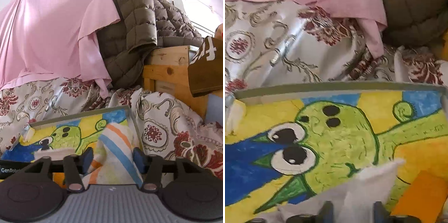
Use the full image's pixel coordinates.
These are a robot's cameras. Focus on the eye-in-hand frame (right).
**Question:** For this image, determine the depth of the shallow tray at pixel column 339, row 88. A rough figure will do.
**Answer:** I'd say 34 cm.

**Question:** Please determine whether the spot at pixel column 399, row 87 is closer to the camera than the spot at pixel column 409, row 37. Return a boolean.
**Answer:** True

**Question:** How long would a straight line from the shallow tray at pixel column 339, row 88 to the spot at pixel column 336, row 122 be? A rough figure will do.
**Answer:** 6 cm or so.

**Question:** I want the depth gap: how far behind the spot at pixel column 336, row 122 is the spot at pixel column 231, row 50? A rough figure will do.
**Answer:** The spot at pixel column 231, row 50 is 5 cm farther back.

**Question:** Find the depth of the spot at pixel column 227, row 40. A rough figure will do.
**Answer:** Close to 36 cm.

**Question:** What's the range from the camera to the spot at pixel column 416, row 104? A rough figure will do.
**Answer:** Its depth is about 33 cm.

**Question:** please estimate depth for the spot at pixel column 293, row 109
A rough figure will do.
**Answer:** Its depth is about 32 cm.

